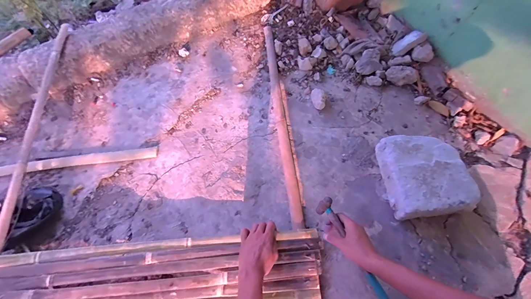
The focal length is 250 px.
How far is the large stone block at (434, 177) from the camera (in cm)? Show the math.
Endpoints: (382, 178), (474, 179)
Real size: about 25.5 cm
Size in the image = sqrt((474 - 382)^2 + (179 - 178)^2) = 92 px
Distance = focal length * real size / size in the image = 250 * 25.5 / 92 = 69.3 cm
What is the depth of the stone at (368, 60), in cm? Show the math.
Endpoints: (354, 64), (381, 64)
Real size: about 10.0 cm
Size in the image = 381 - 354 = 27 px
Distance = focal length * real size / size in the image = 250 * 10.0 / 27 = 92.6 cm
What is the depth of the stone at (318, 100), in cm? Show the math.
Endpoints: (318, 88), (318, 109)
Real size: about 7.5 cm
Size in the image = 109 - 88 = 21 px
Distance = focal length * real size / size in the image = 250 * 7.5 / 21 = 89.3 cm
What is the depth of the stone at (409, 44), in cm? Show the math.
Endpoints: (392, 54), (424, 33)
Real size: about 13.7 cm
Size in the image = sqrt((424 - 392)^2 + (54 - 33)^2) = 38 px
Distance = focal length * real size / size in the image = 250 * 13.7 / 38 = 90.1 cm
